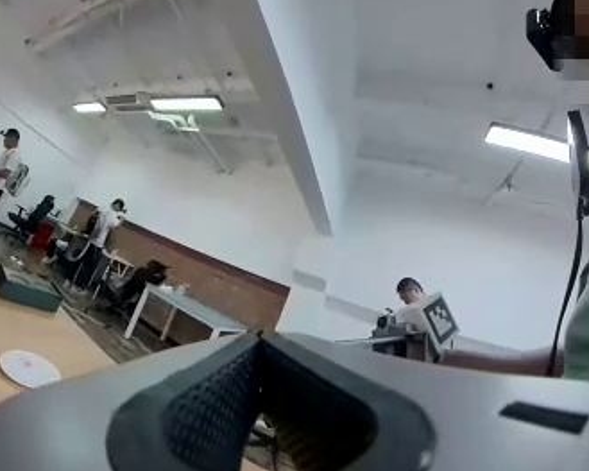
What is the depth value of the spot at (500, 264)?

Estimated at 285.8 cm.

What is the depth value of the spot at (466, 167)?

Estimated at 290.5 cm.

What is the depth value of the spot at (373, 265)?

Estimated at 320.9 cm.

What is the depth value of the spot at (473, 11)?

Estimated at 151.3 cm.

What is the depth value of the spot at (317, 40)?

Estimated at 141.7 cm.

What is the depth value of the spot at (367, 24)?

Estimated at 192.9 cm.

